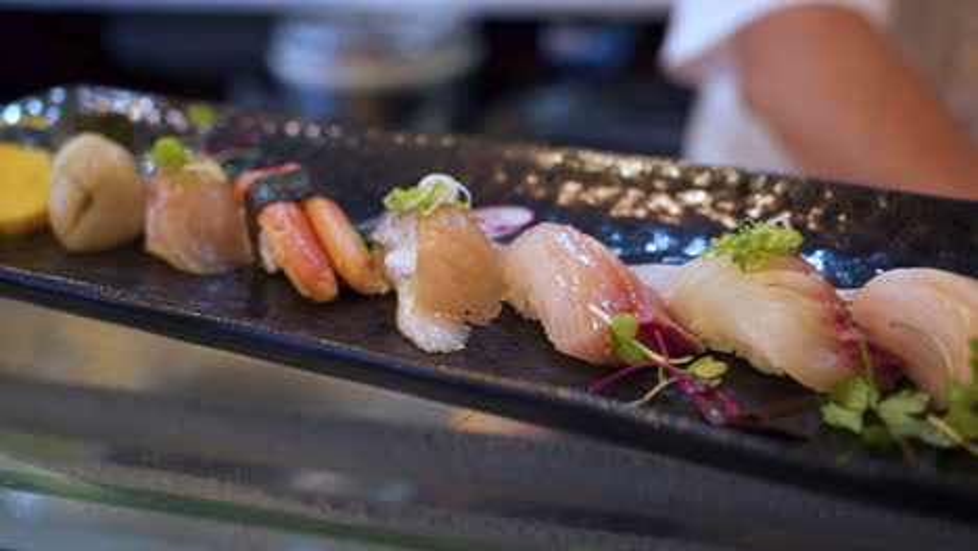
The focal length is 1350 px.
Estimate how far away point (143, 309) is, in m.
0.38
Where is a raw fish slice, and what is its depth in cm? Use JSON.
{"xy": [575, 286], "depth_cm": 37.3}
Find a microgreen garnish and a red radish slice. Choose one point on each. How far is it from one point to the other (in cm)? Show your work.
Microgreen garnish: at (667, 370), depth ≈ 35.3 cm
Red radish slice: at (502, 220), depth ≈ 43.9 cm
Difference across the image ≈ 6.0 cm
Depth difference = 43.9 - 35.3 = 8.6 cm
Distance = sqrt(difference across the image^2 + depth difference^2) = sqrt(6.0^2 + 8.6^2) = 10.5 cm
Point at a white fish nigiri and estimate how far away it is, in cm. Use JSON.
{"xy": [767, 316], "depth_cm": 35.4}
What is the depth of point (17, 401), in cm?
34.8
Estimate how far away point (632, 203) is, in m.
0.44
